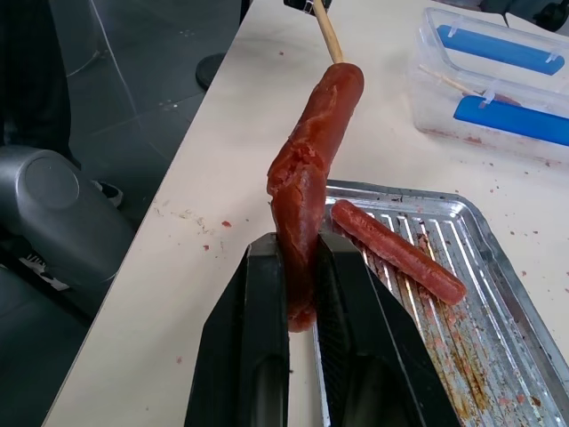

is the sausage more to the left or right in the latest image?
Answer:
Right.
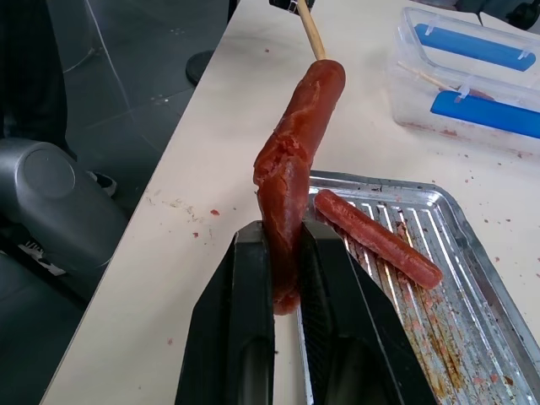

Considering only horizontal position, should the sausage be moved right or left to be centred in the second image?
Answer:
Left.
